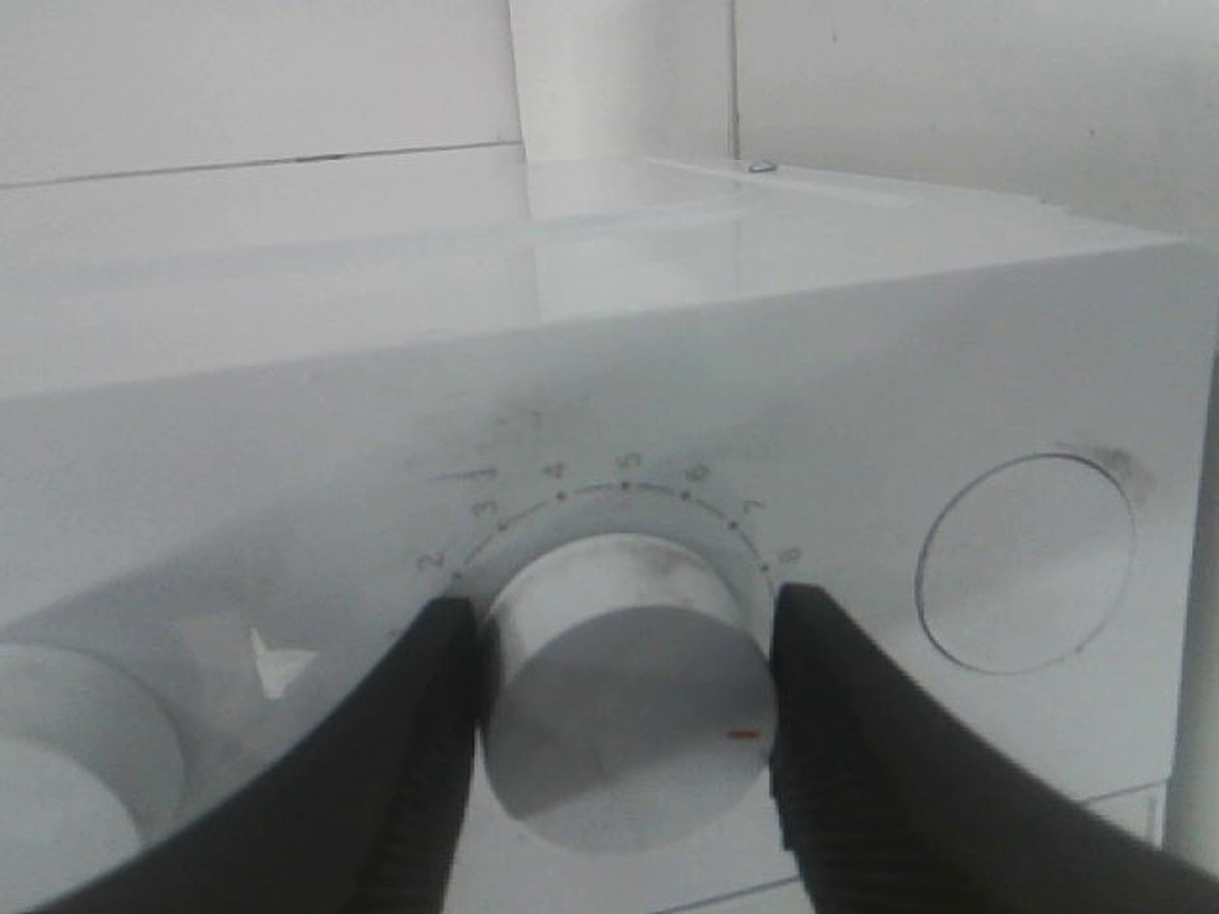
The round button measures 3.5 cm across.
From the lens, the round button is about 13.9 cm away.
